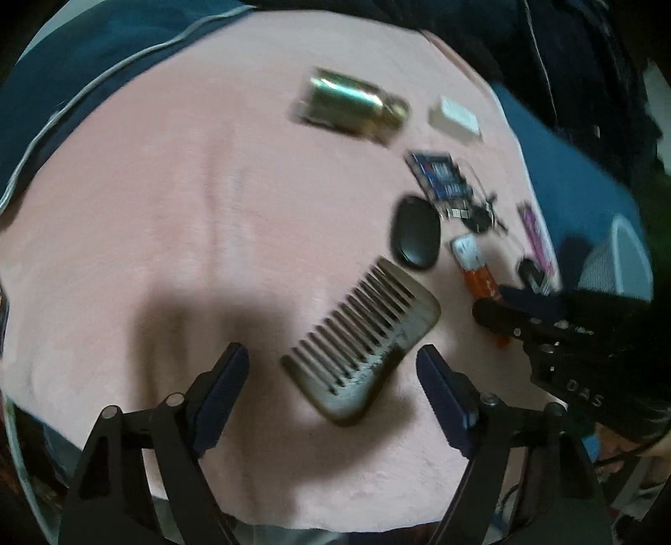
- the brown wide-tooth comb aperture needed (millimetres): 47
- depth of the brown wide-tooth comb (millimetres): 137
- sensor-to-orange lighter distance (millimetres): 157
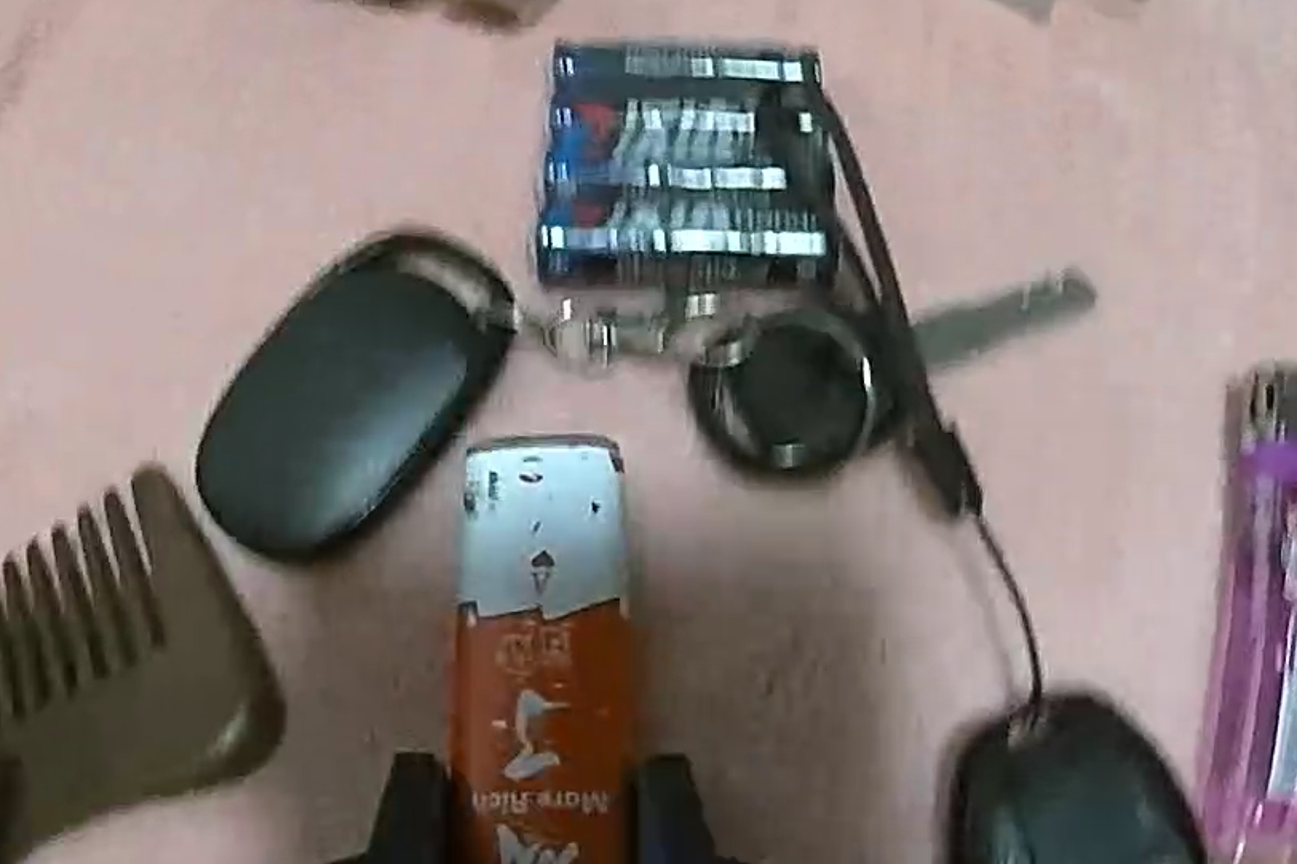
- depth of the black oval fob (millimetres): 141
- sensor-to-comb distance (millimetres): 144
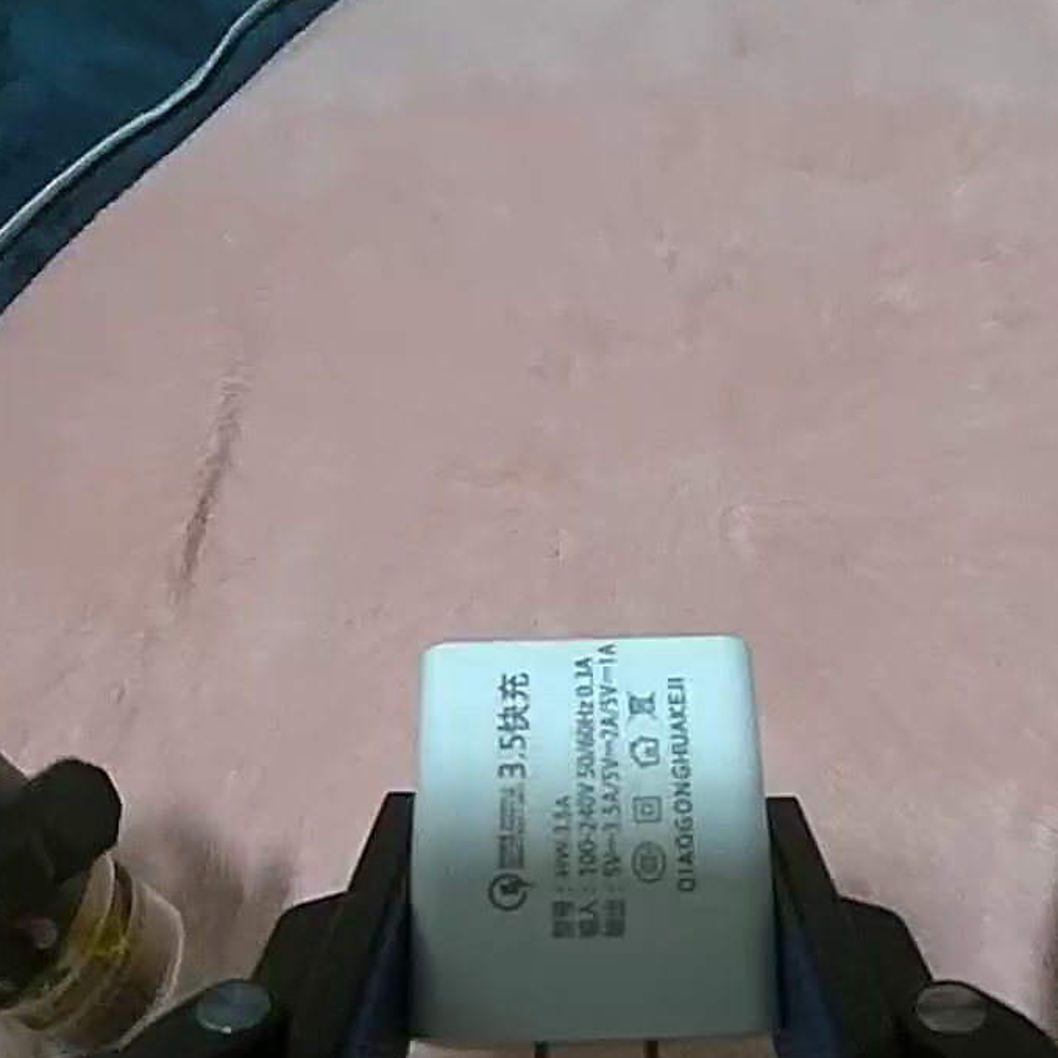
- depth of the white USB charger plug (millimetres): 104
